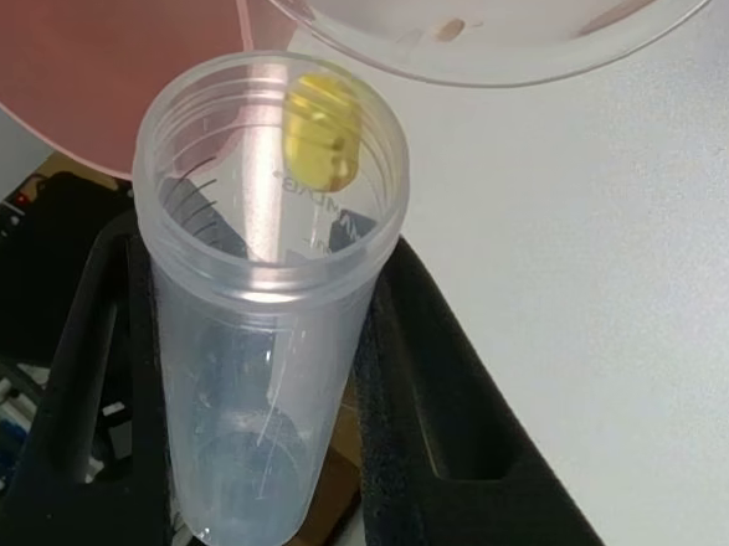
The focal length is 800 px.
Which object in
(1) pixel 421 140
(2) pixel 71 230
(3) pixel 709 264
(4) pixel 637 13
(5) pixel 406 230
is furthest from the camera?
(2) pixel 71 230

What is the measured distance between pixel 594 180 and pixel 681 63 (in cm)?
4.9

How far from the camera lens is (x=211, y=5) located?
0.257 metres

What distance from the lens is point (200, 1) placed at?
0.259m

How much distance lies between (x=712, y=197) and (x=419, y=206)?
99mm

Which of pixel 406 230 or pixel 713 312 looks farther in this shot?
pixel 406 230

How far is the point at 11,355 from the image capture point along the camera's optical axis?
1.114 meters

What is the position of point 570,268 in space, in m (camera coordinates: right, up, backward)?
(0.068, 0.002, -0.298)

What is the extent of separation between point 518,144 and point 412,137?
38mm

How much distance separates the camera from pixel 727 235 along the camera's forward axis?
0.840ft

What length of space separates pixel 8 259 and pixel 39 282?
70mm

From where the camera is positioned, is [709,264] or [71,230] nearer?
[709,264]

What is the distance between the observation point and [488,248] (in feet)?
1.023

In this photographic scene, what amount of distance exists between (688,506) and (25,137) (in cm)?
58.1

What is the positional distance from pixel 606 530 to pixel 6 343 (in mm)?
956

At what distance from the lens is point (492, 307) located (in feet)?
1.101

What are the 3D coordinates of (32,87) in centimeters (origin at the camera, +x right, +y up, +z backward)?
(-11.3, 6.4, -25.7)

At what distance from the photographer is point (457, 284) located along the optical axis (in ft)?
1.103

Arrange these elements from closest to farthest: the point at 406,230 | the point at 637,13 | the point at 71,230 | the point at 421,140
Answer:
the point at 637,13 < the point at 421,140 < the point at 406,230 < the point at 71,230

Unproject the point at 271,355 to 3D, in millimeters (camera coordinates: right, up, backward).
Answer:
(-13, -11, -108)

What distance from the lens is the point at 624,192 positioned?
0.262 meters

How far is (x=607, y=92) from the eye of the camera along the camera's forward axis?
24.0cm
